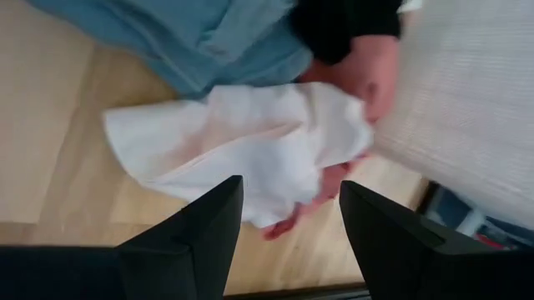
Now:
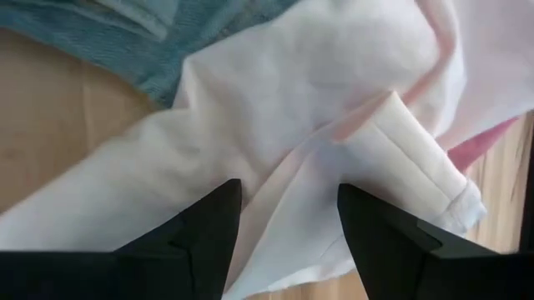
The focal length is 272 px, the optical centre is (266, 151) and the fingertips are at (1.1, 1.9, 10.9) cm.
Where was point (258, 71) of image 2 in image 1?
[242, 104]
